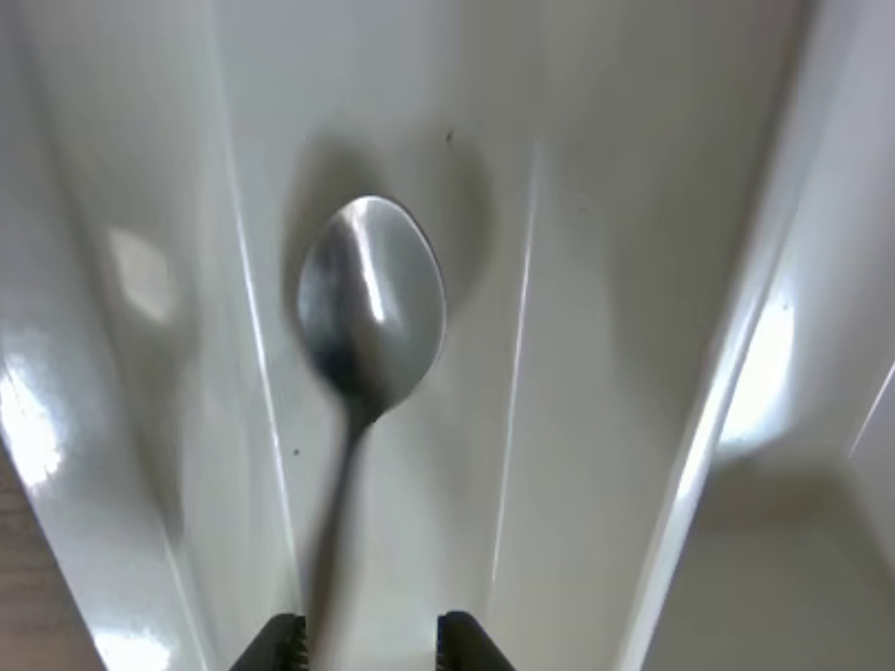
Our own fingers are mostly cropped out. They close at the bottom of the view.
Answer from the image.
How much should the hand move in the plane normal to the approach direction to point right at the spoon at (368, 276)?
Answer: Go 1 mm left and 35 mm up.
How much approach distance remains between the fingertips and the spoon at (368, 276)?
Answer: The spoon at (368, 276): 56 mm.
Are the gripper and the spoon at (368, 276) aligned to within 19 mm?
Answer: no
